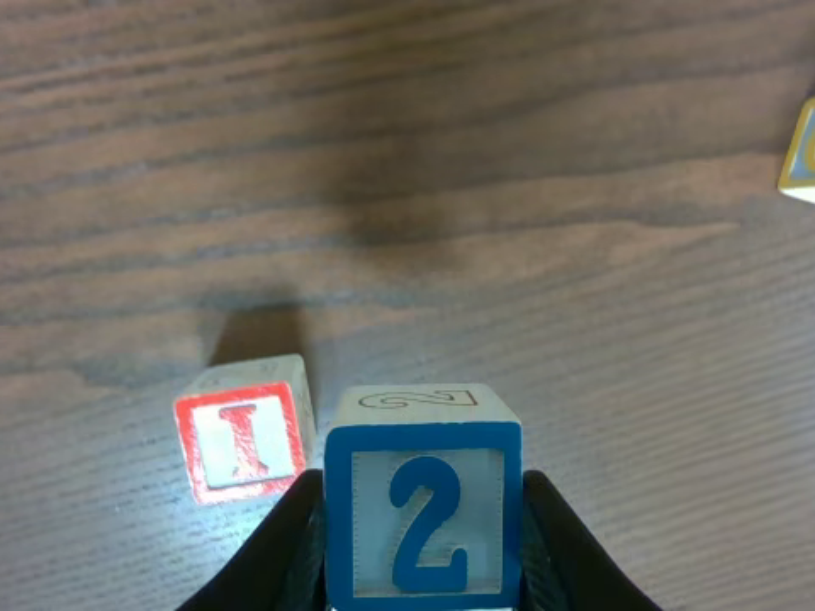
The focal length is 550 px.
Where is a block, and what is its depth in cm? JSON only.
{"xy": [423, 493], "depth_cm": 7.8}
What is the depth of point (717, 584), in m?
0.196
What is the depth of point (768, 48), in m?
0.169
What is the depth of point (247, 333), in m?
0.167
